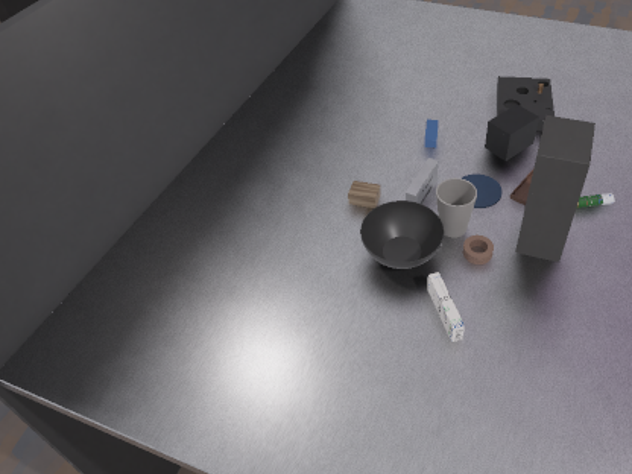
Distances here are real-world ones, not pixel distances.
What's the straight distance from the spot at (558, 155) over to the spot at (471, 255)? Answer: About 9.5 in
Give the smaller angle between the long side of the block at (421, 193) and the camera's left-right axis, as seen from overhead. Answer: About 59 deg
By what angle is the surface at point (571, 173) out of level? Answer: About 90 deg
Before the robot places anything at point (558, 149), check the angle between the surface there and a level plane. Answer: About 1 deg
